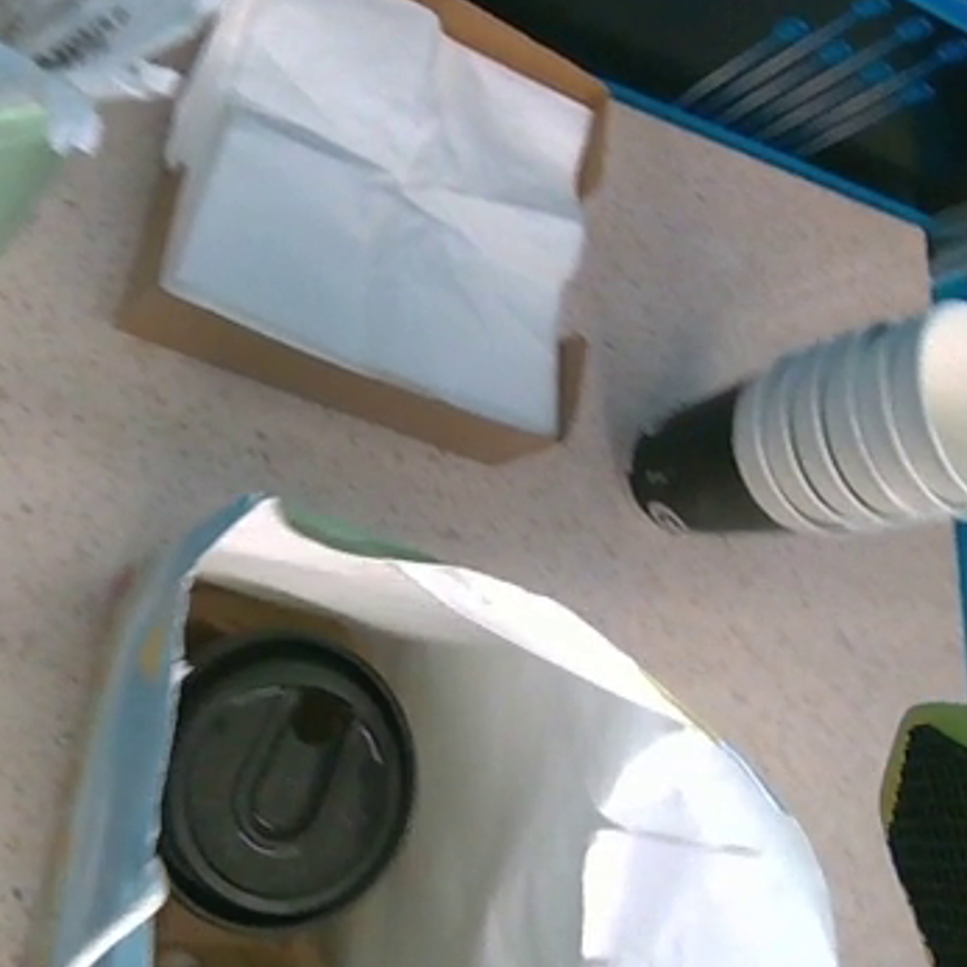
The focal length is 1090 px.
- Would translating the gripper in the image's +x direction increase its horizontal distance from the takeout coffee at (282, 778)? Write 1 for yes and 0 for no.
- 1
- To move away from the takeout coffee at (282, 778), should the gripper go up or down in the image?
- up
